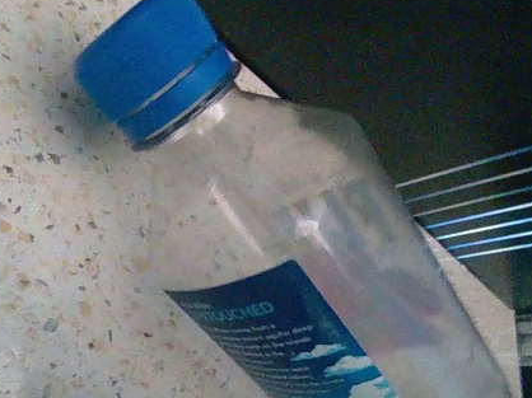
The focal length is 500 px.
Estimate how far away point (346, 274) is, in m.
0.102
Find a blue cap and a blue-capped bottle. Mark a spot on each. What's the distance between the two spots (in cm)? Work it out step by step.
Blue cap: at (158, 59), depth: about 9.0 cm
Blue-capped bottle: at (288, 246), depth: about 9.8 cm
Offset across the image: about 4.2 cm
Depth offset = 9.8 - 9.0 = 0.8 cm
Distance = sqrt(offset across the image^2 + depth offset^2) = sqrt(4.2^2 + 0.8^2) = 4.3 cm
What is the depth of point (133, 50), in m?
0.089
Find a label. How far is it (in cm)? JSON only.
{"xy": [271, 319], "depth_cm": 10.5}
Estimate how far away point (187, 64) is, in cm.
9.2
